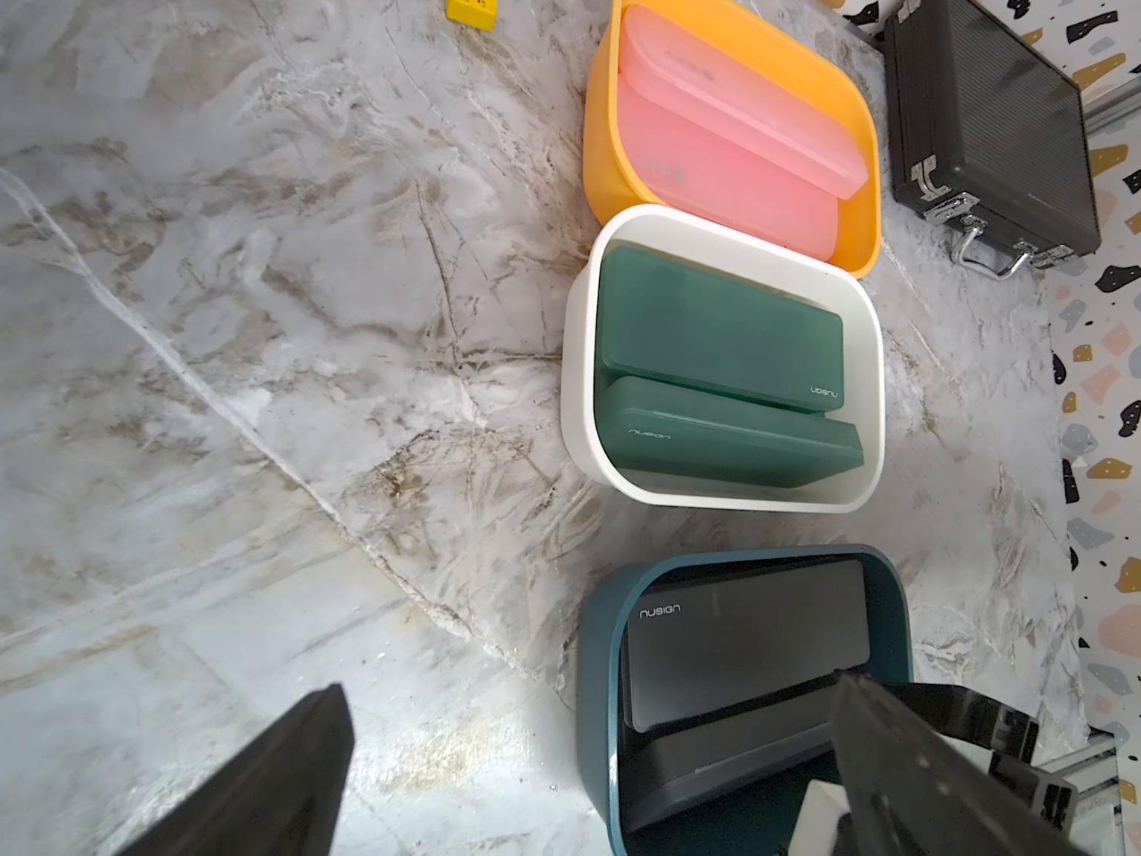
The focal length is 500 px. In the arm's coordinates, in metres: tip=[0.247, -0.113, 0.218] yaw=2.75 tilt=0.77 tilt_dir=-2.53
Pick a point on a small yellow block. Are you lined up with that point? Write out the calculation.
Small yellow block: pixel (469, 4)
Spot straight below the gripper: (417, 582)
Gap right in the image ≈ 0.011 m
Gap up in the image ≈ 0.328 m
Image right, in the arm's axes = (cos(yaw), sin(yaw)) = (cos(2.75), sin(2.75)) = (-0.924, 0.382)
Image up, in the arm's axes = (-sin(yaw), cos(yaw)) = (-0.382, -0.924)
Move = gap right * image right + gap up * image up = 0.011 * (-0.924, 0.382) + 0.328 * (-0.382, -0.924) = (-0.135, -0.299) m
New position = tip + move = (0.247, -0.113) + (-0.135, -0.299) = (0.112, -0.412) m
Length of the move = sqrt((-0.135)^2 + (-0.299)^2) = 0.328 m
Lined up (within 0.02 m)? 0.328 >= 0.02, so no
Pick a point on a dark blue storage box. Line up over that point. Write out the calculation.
Dark blue storage box: pixel (742, 823)
Spot straight below the gripper: (417, 582)
Gap right in the image ≈ 0.171 m
Gap up in the image ≈ -0.126 m
Image right, in the arm's axes = (cos(yaw), sin(yaw)) = (cos(2.75), sin(2.75)) = (-0.924, 0.382)
Image up, in the arm's axes = (-sin(yaw), cos(yaw)) = (-0.382, -0.924)
Move = gap right * image right + gap up * image up = 0.171 * (-0.924, 0.382) + (-0.126) * (-0.382, -0.924) = (-0.110, 0.182) m
New position = tip + move = (0.247, -0.113) + (-0.110, 0.182) = (0.137, 0.069) m
Length of the move = sqrt((-0.110)^2 + 0.182^2) = 0.213 m
Already lined up (within 0.02 m)? 0.213 >= 0.02, so no
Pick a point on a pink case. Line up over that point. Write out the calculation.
Pink case: pixel (677, 69)
Spot straight below the gripper: (417, 582)
Gap right in the image ≈ 0.130 m
Gap up in the image ≈ 0.293 m
Image right, in the arm's axes = (cos(yaw), sin(yaw)) = (cos(2.75), sin(2.75)) = (-0.924, 0.382)
Image up, in the arm's axes = (-sin(yaw), cos(yaw)) = (-0.382, -0.924)
Move = gap right * image right + gap up * image up = 0.130 * (-0.924, 0.382) + 0.293 * (-0.382, -0.924) = (-0.232, -0.221) m
New position = tip + move = (0.247, -0.113) + (-0.232, -0.221) = (0.015, -0.334) m
Length of the move = sqrt((-0.232)^2 + (-0.221)^2) = 0.320 m
Already lined up (within 0.02 m)? 0.320 >= 0.02, so no
